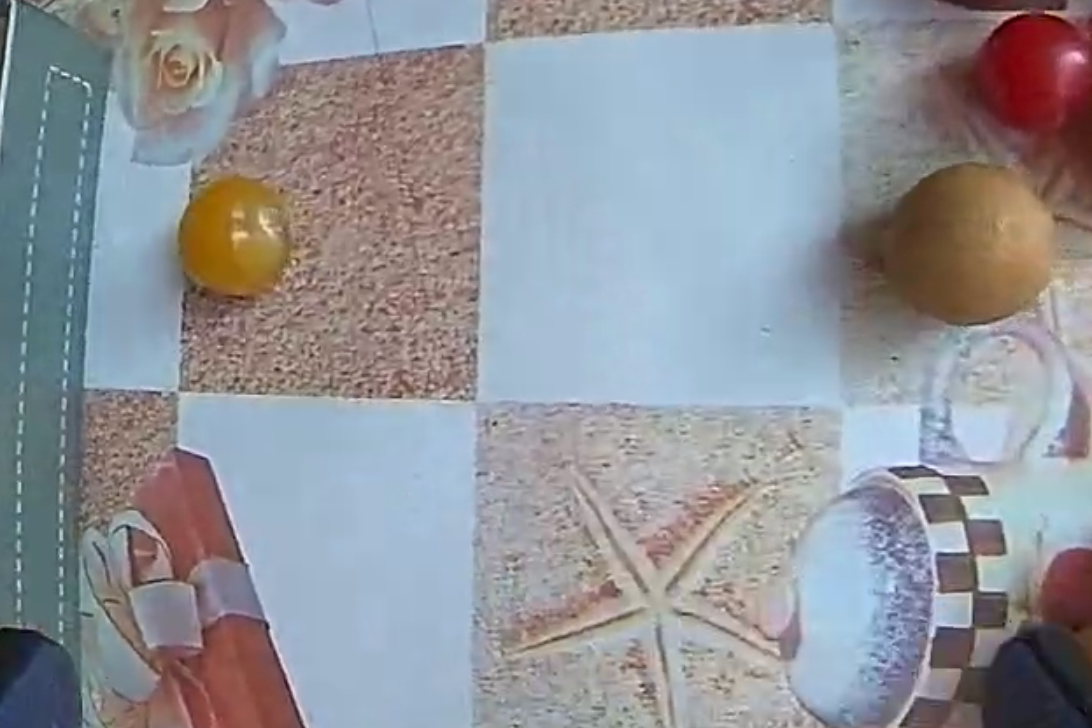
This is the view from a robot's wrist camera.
1. Tell me how far into the scene the yellow tomato at (237, 232) sits, measured from the camera. Tell me briefly.
I'd estimate 19.0 centimetres.
2. Teleop here, how wide is the yellow tomato at (237, 232) so I can set the jaws? Tell me briefly.
I'd estimate 2.1 centimetres.
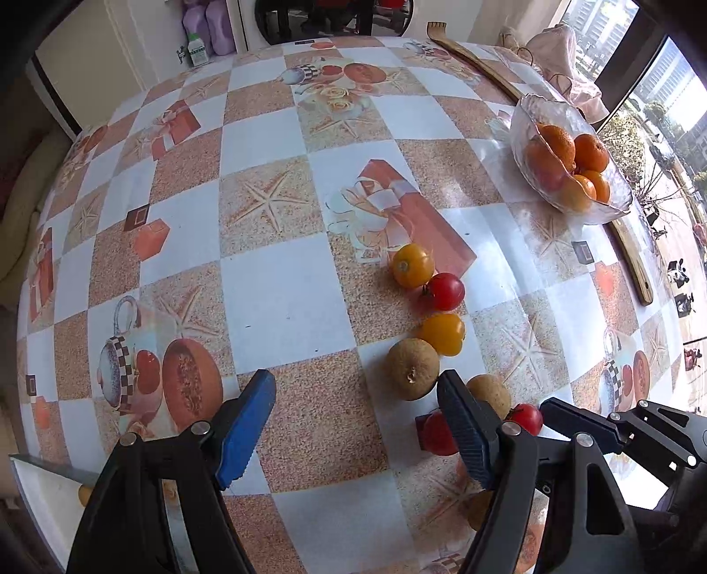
3. Tell me how far into the scene the red tomato at (445, 288) sits, measured from the camera. Tell me briefly.
I'd estimate 12.7 centimetres.
4. Teleop here, how wide is the brown kiwi at (413, 359) so I can set the jaws? Tell me briefly.
I'd estimate 2.3 centimetres.
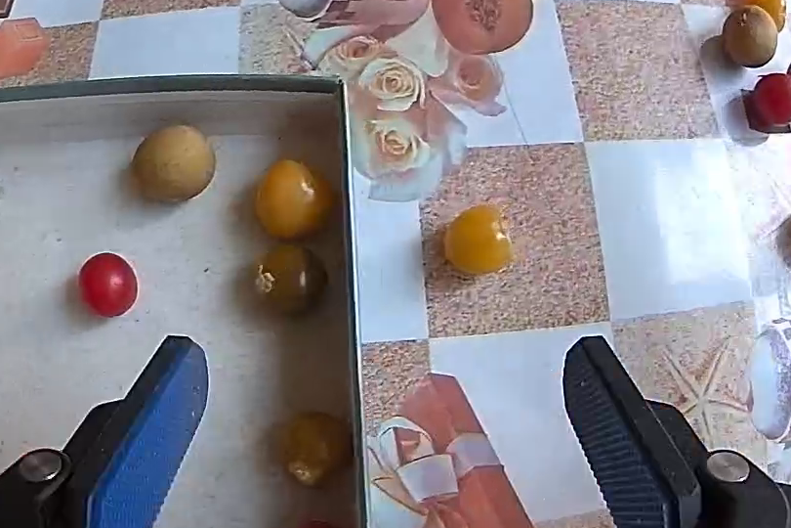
5. Tell me how far into the scene the red tomato at (110, 287) sits, measured from the camera. Tell me briefly.
I'd estimate 17.6 centimetres.
